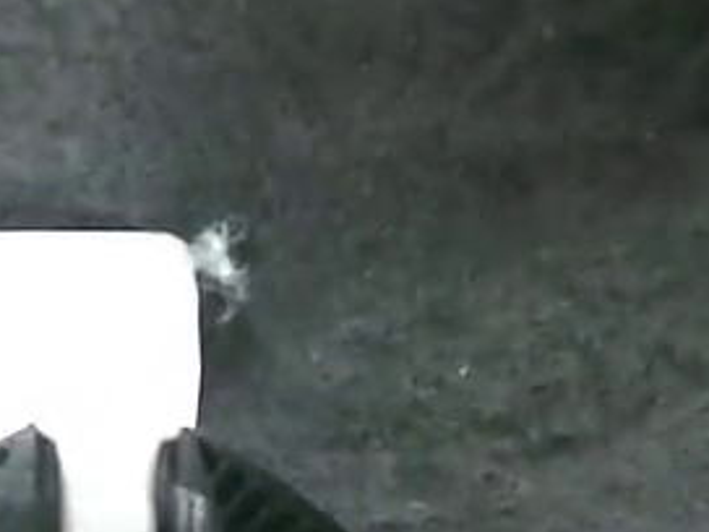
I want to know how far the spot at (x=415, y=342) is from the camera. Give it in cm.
14.1 cm

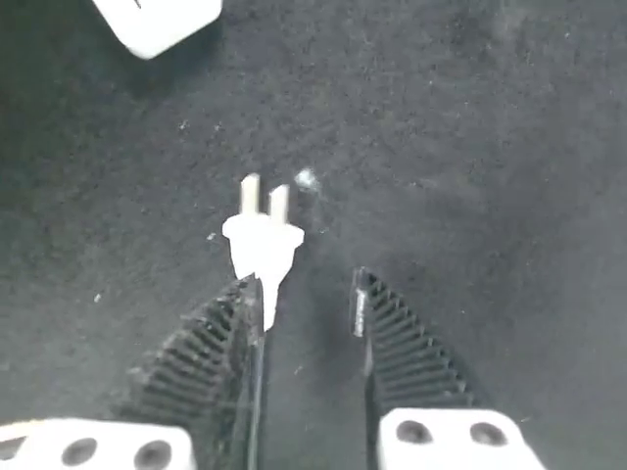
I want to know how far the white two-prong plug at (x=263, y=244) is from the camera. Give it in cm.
14.3 cm

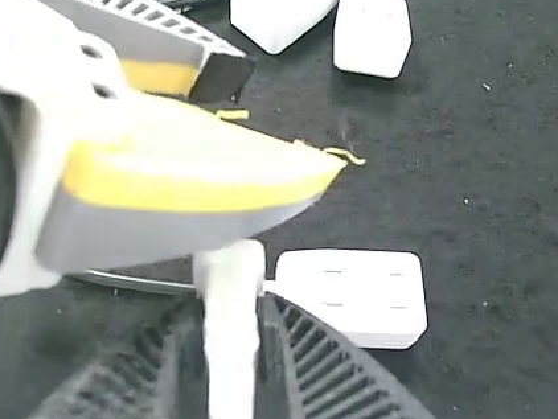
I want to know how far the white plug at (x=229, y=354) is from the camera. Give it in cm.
11.2 cm

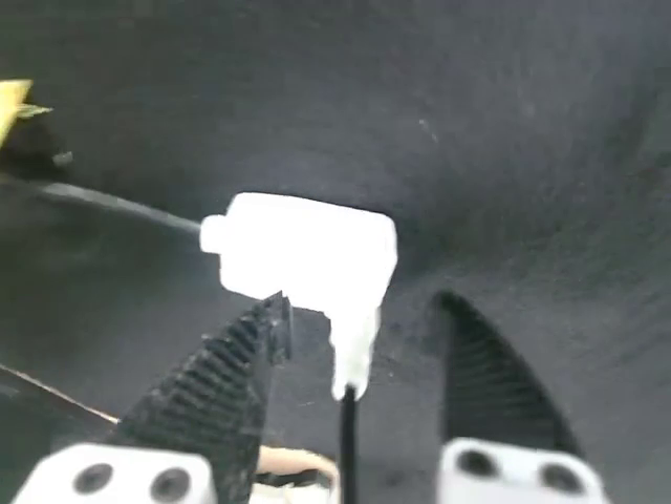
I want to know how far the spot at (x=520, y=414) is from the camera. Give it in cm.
8.8 cm

